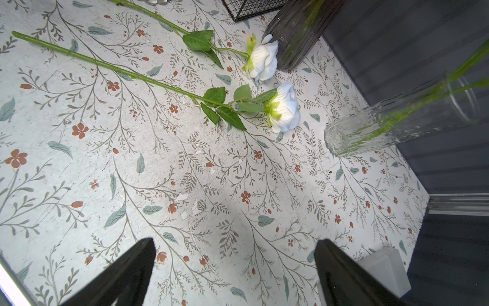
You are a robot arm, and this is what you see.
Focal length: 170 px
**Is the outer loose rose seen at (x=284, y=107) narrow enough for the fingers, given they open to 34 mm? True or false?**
False.

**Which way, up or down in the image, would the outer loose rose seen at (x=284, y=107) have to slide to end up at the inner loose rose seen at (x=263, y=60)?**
Up.

